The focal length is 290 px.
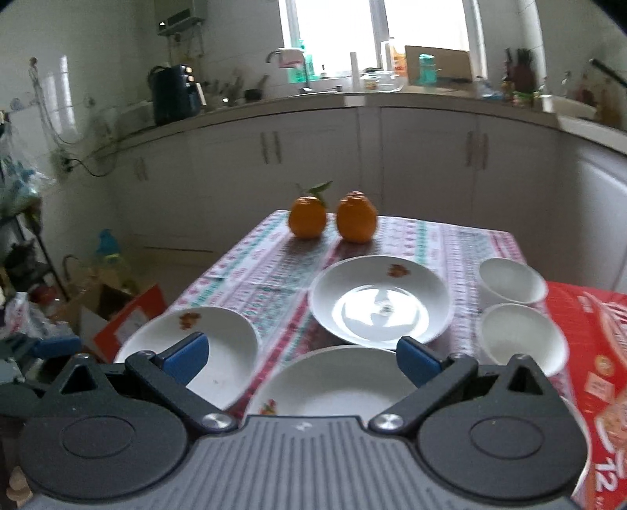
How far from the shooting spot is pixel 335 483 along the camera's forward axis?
3.8cm

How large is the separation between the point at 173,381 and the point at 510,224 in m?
1.280

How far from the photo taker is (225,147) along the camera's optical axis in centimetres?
120.6

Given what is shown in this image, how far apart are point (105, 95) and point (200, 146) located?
1.013m

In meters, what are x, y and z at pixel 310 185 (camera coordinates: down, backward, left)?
(-0.348, -1.192, -0.030)

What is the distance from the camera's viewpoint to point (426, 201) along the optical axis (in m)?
1.066

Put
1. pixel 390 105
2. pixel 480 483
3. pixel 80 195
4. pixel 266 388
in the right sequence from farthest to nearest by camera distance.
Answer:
pixel 80 195, pixel 390 105, pixel 266 388, pixel 480 483

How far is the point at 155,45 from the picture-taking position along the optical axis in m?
1.355

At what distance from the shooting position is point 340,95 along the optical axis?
3.054ft

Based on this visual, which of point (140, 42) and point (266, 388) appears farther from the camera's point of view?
point (140, 42)

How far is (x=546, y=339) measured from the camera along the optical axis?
23.4 cm

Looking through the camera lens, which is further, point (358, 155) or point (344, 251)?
point (358, 155)

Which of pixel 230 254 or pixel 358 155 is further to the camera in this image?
pixel 358 155

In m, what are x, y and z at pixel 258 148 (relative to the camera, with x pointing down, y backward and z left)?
(-0.511, -1.164, 0.191)

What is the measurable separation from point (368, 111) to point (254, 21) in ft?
3.354

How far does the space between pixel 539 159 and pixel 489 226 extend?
1.193 feet

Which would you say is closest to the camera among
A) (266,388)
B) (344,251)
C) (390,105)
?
(266,388)

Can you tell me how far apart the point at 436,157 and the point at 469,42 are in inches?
33.81

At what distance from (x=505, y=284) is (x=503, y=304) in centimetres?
10.0

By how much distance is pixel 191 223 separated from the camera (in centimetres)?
150.1

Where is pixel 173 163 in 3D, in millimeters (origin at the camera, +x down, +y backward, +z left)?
(-539, -1327, 664)

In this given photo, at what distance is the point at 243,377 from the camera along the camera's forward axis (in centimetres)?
28.8

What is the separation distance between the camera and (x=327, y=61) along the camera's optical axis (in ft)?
4.378
